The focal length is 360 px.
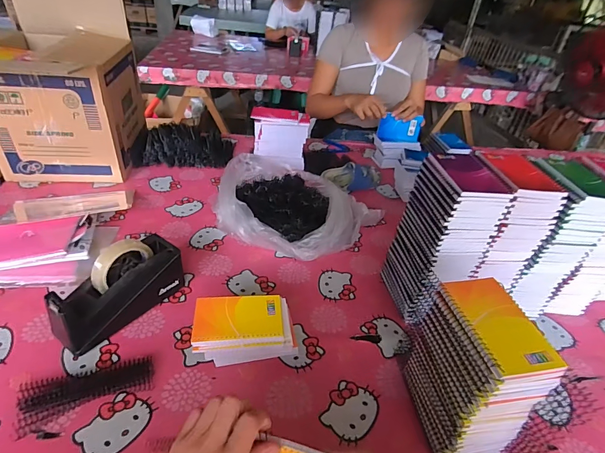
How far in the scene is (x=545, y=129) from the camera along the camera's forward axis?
7.379 ft

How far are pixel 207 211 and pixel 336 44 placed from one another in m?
0.771

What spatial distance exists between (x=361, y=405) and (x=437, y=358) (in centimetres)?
14.2

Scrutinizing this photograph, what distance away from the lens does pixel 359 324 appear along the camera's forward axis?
65.7 cm

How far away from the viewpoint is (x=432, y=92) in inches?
91.39

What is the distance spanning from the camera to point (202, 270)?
731 millimetres

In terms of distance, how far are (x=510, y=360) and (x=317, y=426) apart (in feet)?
0.886

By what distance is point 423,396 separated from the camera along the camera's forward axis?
0.521 m

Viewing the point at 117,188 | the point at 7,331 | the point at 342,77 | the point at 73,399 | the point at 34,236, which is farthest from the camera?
the point at 342,77

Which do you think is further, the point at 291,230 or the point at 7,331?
the point at 291,230

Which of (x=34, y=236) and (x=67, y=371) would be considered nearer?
(x=67, y=371)

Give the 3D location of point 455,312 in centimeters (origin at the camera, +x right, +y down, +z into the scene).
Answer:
(18.4, 10.3, 43.2)

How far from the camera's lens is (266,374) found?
0.565 m

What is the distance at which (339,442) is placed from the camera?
0.493 m

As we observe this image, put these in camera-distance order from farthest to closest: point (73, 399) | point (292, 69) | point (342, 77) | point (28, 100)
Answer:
point (292, 69), point (342, 77), point (28, 100), point (73, 399)

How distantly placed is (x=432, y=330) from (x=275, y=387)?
246 millimetres

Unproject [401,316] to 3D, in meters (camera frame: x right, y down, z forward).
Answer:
(0.187, 0.167, 0.673)

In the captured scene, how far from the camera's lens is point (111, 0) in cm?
98.7

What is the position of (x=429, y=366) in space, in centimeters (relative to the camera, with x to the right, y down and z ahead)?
(17.6, 19.3, 49.9)

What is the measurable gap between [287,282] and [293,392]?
0.226 m

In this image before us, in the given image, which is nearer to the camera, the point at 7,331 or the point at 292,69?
the point at 7,331

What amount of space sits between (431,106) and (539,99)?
69.2 cm

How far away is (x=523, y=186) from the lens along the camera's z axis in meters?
0.528
